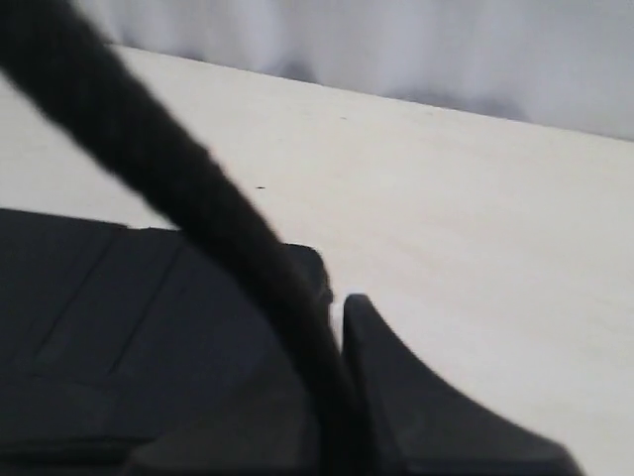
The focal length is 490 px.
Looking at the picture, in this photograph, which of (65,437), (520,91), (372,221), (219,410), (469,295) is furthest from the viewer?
(520,91)

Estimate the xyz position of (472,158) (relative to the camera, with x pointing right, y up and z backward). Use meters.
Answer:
(0.122, 0.047, -0.382)

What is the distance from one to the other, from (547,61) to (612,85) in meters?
0.05

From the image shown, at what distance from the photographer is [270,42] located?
477 millimetres

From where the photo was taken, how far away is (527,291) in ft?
0.96

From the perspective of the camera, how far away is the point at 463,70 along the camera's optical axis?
16.10 inches

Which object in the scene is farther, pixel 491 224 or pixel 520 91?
pixel 520 91

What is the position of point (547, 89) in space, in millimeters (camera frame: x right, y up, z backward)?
(183, 102, -389)

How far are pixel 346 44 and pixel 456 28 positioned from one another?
10.0cm

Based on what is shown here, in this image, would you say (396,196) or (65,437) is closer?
(65,437)

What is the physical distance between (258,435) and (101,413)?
0.16m

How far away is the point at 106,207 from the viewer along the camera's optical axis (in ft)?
1.22

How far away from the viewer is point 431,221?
1.106 ft

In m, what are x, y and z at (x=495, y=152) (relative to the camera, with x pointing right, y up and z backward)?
(0.142, 0.052, -0.386)

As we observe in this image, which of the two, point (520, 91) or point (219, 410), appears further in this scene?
point (520, 91)

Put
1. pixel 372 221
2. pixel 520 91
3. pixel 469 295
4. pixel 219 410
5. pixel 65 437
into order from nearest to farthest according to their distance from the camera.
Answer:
pixel 219 410
pixel 65 437
pixel 469 295
pixel 372 221
pixel 520 91

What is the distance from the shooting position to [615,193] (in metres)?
0.34

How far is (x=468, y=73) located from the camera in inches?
16.09

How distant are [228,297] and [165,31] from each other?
40.7 cm

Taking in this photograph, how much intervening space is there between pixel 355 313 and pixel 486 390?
0.18 metres

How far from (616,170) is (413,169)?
14.6 cm

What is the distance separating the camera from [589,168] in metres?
0.36

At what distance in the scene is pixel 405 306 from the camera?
0.951 feet
